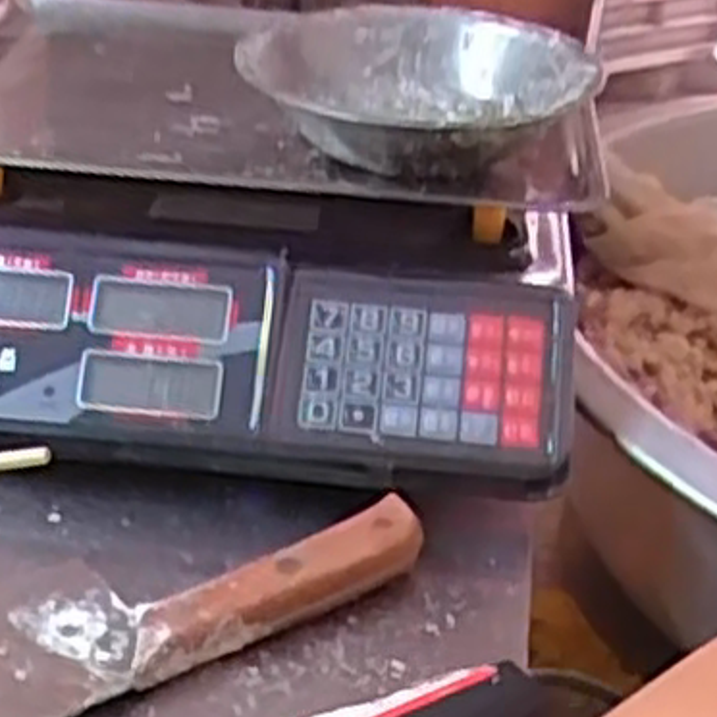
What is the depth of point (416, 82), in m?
0.595
